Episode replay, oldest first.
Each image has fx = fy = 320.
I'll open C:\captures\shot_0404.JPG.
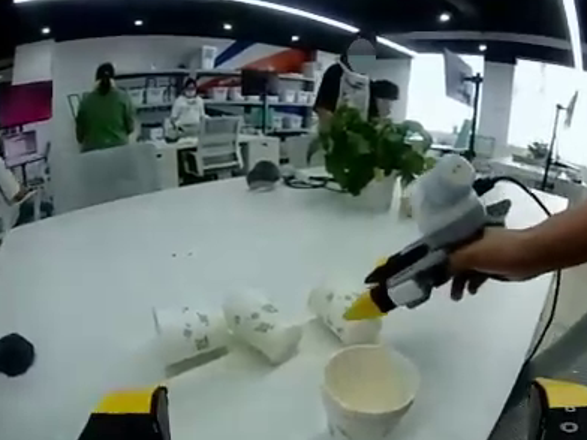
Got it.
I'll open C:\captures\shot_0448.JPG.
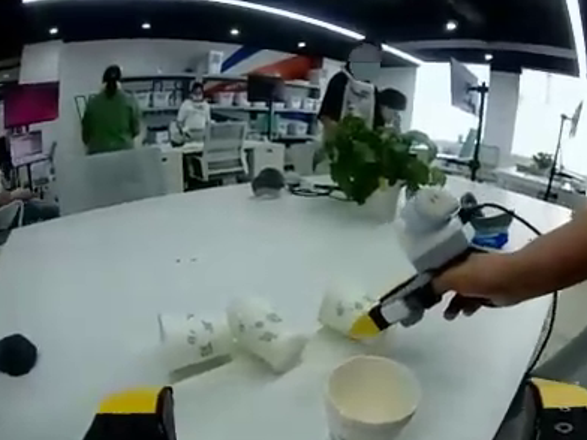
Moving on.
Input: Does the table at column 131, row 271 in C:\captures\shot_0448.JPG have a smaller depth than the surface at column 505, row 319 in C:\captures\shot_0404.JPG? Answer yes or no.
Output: No.
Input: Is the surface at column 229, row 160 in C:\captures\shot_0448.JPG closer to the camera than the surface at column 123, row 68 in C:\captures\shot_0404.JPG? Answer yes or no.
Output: Yes.
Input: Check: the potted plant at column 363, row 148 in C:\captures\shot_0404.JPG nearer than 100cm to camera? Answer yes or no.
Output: Yes.
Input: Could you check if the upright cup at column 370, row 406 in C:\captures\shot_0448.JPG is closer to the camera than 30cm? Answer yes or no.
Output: Yes.
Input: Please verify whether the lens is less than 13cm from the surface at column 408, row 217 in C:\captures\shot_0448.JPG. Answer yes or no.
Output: No.
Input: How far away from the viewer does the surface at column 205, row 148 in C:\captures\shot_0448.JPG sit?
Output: Around 296.1cm.
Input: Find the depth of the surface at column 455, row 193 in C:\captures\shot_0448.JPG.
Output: Around 140.5cm.
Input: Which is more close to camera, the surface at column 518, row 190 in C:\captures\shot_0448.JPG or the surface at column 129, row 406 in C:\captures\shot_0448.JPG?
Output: The surface at column 129, row 406 in C:\captures\shot_0448.JPG.
